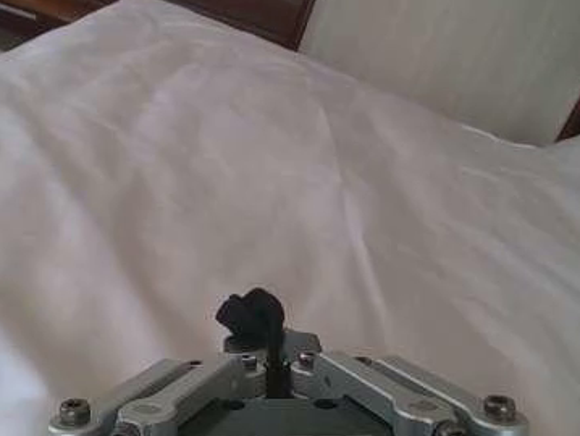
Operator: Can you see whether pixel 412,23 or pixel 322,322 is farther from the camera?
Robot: pixel 412,23
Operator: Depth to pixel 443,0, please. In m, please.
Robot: 3.27
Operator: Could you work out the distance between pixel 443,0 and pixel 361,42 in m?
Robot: 0.45
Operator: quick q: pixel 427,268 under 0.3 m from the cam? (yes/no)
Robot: no
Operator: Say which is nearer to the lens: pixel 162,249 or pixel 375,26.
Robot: pixel 162,249
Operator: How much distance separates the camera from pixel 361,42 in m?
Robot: 3.32
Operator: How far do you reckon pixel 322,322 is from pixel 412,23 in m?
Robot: 3.15
